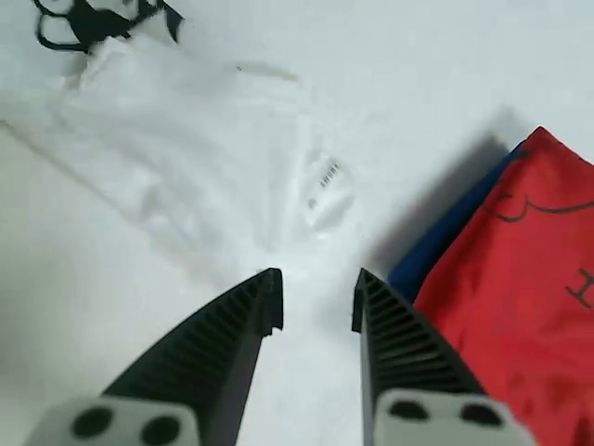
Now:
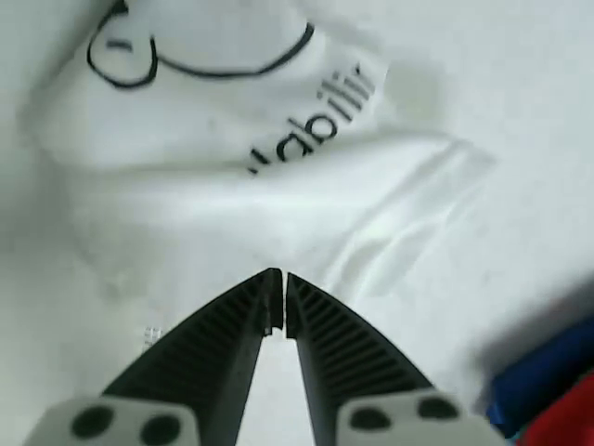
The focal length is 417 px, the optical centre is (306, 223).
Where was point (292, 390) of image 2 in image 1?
hidden
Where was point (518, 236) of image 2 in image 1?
[375, 150]
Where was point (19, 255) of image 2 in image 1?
out of view
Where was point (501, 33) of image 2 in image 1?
out of view
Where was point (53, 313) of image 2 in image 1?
out of view
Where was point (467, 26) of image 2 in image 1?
out of view
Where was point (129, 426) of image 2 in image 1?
on the gripper
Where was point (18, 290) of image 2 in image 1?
out of view
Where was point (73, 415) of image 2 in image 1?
on the gripper
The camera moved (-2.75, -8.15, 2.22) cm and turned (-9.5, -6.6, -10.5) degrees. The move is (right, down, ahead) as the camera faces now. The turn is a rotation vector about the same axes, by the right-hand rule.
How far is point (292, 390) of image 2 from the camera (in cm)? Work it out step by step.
In image 1: hidden, so can't triangulate
Estimated depth ≈ 22.9 cm
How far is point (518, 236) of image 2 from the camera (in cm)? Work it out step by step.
In image 1: (375, 150)
Lens distortion: small
With the camera's turn undone = (375, 150) rotated by (9.5, 6.6, 10.5) degrees = (449, 93)
Parallax in y = 93 − 236 = -143 px
Pixels from centre = 93 − 223 = -130 px
Depth = (focal length × move down − pixels from centre × move ahead) / parallax = (417 × (-8.15) − (-130) × 2.22) / (-143) = (-3398.55 − (-288.6)) / (-143) = -3109.95 / (-143) = 21.7 cm
